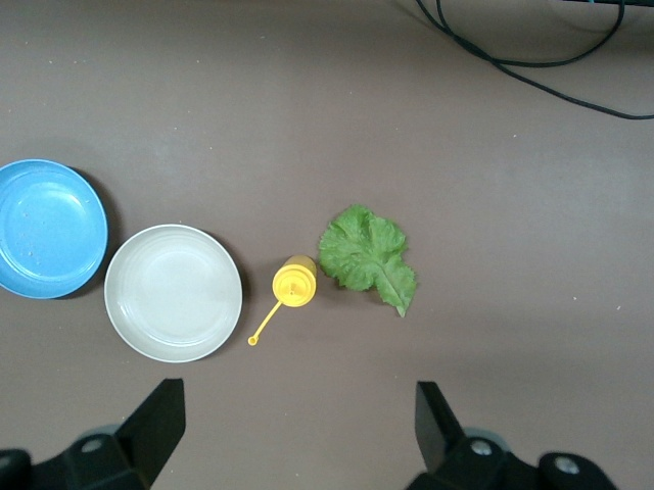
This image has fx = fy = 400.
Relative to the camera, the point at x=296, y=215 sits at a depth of 57.1 centimetres.
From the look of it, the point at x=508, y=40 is 54.6 centimetres from the camera.
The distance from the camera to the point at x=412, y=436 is 59.0 centimetres.
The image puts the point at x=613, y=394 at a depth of 57.9 centimetres.
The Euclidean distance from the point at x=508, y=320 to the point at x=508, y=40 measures 39.7 centimetres.
